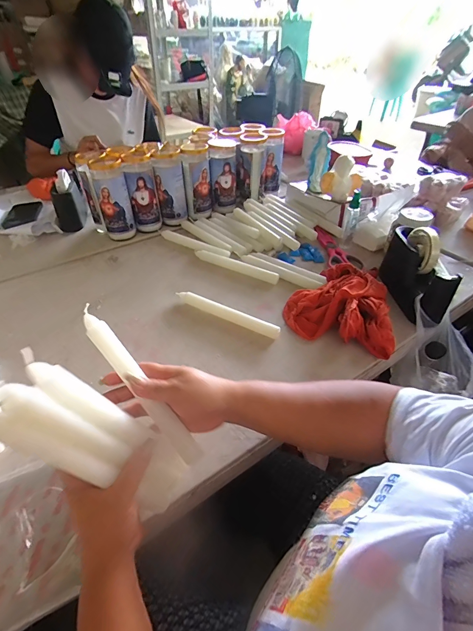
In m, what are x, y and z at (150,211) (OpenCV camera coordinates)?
(-0.223, -0.271, 0.839)

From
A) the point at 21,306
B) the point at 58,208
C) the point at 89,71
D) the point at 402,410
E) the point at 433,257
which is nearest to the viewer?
the point at 402,410

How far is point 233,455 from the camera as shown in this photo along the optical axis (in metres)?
0.419

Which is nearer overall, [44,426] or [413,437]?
[44,426]

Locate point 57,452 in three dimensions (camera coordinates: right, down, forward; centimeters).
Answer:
(-15.4, 11.7, 27.8)

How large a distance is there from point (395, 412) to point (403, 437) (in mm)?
34

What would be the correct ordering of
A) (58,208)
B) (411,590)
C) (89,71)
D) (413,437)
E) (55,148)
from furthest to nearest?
1. (55,148)
2. (89,71)
3. (58,208)
4. (413,437)
5. (411,590)

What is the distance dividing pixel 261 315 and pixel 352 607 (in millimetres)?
450

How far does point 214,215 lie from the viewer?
0.911 meters

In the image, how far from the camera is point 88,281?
0.712 m

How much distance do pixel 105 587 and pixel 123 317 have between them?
417 mm

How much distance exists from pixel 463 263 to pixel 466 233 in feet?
0.552

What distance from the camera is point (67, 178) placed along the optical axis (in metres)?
0.876

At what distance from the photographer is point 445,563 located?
0.599ft

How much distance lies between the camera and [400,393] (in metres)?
0.371

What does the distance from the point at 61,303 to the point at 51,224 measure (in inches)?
14.49

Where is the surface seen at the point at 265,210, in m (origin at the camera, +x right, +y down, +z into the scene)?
(0.080, -0.286, 0.877)

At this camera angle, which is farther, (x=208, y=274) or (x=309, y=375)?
(x=208, y=274)

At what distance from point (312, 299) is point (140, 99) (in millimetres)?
1246

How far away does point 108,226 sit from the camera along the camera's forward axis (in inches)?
31.97

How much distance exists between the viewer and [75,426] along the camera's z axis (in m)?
0.283

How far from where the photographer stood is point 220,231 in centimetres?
83.8

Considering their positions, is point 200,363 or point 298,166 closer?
point 200,363
